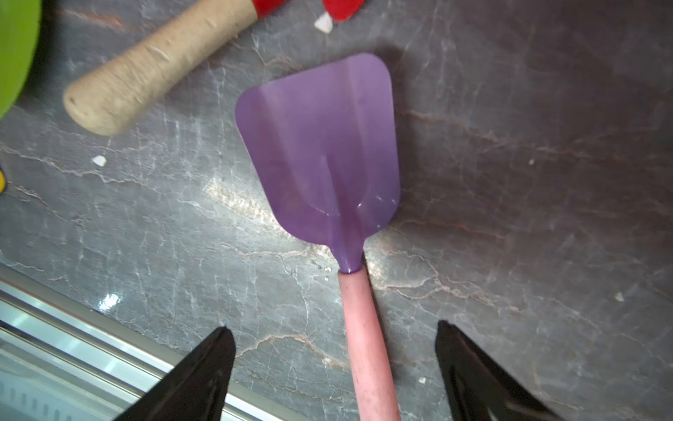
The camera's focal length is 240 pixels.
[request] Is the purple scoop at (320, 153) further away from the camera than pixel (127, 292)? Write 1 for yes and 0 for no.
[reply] 0
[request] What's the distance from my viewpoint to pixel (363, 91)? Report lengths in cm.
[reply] Its depth is about 10.6 cm.
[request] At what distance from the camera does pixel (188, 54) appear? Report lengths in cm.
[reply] It's roughly 10.5 cm from the lens.
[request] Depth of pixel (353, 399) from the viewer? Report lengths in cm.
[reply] Close to 17.7 cm.
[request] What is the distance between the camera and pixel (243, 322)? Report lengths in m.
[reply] The depth is 0.169 m.
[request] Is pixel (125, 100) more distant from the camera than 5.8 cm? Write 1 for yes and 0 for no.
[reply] 1
